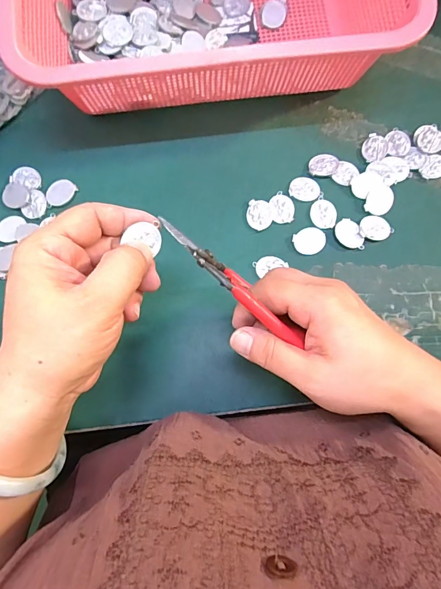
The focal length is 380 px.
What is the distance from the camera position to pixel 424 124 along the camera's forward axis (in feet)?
1.09

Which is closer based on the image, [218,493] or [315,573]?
[315,573]

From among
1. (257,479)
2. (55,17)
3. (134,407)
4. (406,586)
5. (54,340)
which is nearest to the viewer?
(406,586)

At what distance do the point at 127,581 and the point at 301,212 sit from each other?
10.48 inches

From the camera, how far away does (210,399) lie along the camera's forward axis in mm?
285

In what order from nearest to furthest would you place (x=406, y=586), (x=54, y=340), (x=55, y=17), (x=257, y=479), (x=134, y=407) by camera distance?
1. (x=406, y=586)
2. (x=54, y=340)
3. (x=257, y=479)
4. (x=134, y=407)
5. (x=55, y=17)

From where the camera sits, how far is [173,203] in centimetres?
32.3

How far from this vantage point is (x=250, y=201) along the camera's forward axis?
0.32m

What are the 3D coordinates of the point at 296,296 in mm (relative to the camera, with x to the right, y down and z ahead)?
(44, 1, 220)

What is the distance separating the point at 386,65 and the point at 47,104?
0.31 m

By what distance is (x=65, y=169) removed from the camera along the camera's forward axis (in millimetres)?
331

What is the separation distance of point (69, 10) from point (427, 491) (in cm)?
43.5

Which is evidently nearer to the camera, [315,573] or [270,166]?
[315,573]

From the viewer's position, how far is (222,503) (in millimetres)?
183

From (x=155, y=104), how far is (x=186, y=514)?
0.31 metres

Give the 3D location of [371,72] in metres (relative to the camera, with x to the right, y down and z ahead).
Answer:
(0.138, -0.202, 0.346)

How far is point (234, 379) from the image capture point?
0.941 feet

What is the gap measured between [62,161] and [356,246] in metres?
0.26

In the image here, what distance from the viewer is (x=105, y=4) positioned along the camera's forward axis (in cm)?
33.3

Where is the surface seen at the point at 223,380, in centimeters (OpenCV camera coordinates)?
(0.3, 6.5, 28.8)

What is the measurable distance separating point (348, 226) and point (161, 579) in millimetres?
266

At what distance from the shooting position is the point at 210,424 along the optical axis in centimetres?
24.1

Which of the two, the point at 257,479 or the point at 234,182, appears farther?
the point at 234,182
